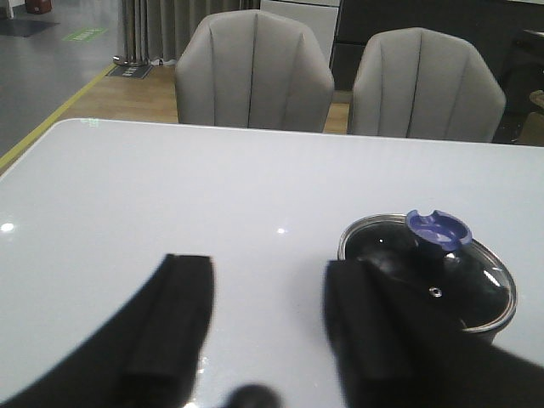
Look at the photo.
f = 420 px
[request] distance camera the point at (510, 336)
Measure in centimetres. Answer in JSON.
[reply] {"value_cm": 47.0}
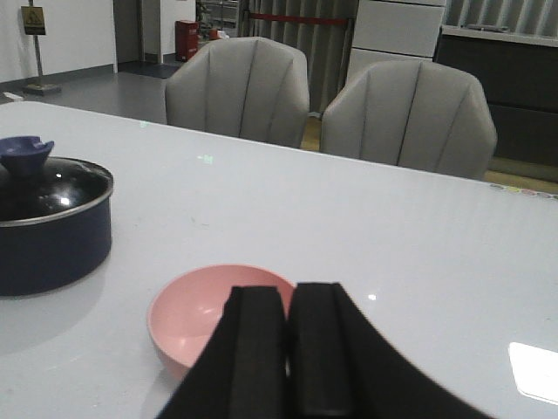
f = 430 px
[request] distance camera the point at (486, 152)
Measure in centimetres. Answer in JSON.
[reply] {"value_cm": 112.9}
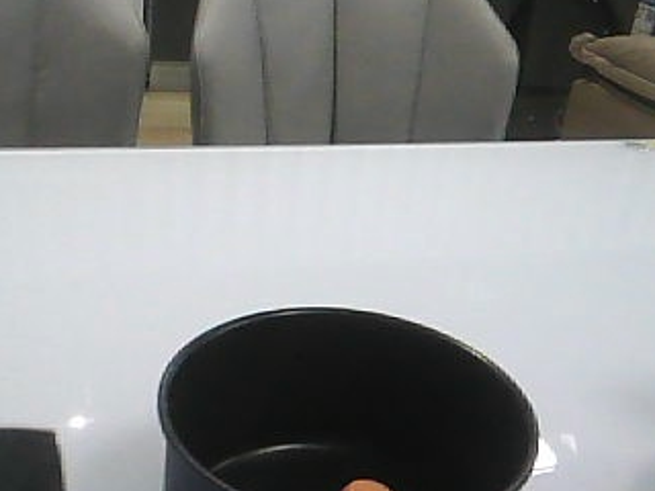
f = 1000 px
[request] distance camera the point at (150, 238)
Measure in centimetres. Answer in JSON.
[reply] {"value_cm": 77.0}
